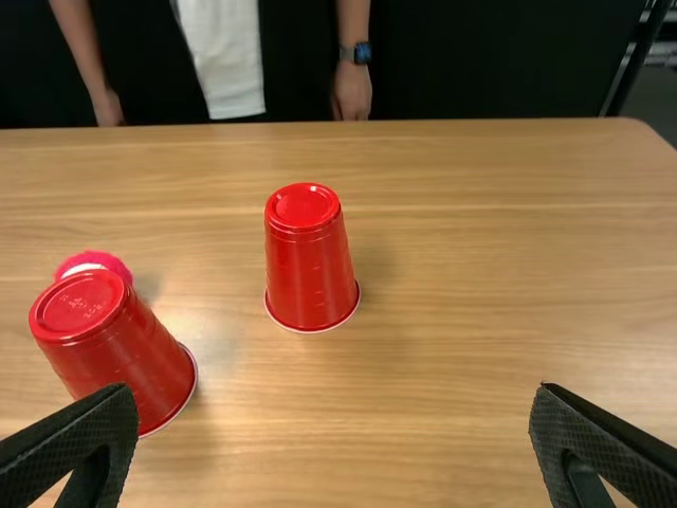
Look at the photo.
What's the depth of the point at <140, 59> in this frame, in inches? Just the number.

26.1

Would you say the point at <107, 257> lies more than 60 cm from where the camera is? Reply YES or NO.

NO

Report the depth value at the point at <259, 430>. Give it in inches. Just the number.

12.7

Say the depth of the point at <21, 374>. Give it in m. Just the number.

0.367

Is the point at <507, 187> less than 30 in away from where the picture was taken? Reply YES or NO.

YES

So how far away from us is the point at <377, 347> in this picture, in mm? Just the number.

373

